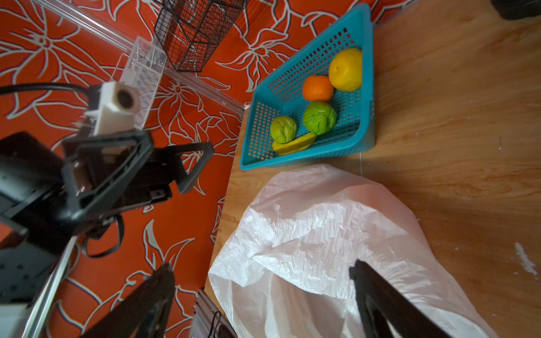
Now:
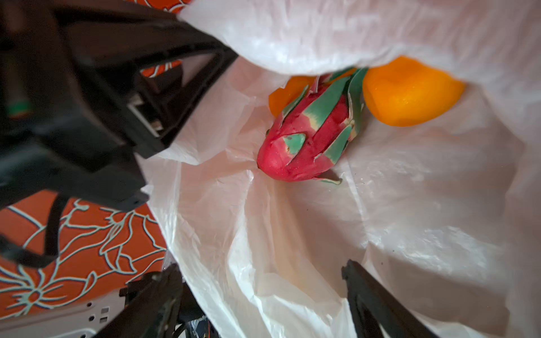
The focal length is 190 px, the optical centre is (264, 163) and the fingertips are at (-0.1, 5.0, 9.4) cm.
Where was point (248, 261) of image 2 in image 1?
[275, 331]
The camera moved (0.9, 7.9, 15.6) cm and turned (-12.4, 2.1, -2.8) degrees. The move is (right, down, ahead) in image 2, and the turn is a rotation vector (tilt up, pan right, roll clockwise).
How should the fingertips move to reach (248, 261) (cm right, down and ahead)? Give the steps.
In image 1: (275, 331)
Lens distortion: small, but non-square pixels can throw off triangulation
Depth ≈ 17.6 cm
Right of the camera ≈ -1.5 cm
Down from the camera ≈ 8.5 cm
From the fingertips = (right, down, depth) − fingertips = (-1.5, 8.5, 17.6) − (-0.1, 5.0, 9.4) = (-1.4, 3.5, 8.2) cm
Between the fingers? no
